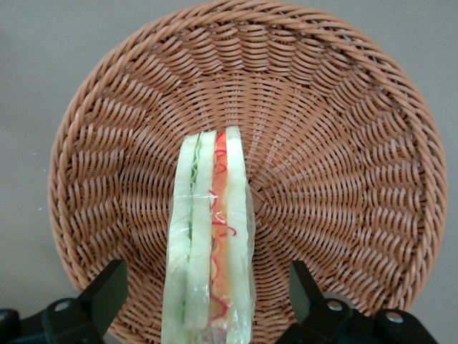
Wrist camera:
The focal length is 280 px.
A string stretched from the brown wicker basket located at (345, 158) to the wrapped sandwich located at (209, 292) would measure 15.8 centimeters.
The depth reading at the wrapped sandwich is 15.1 centimeters.
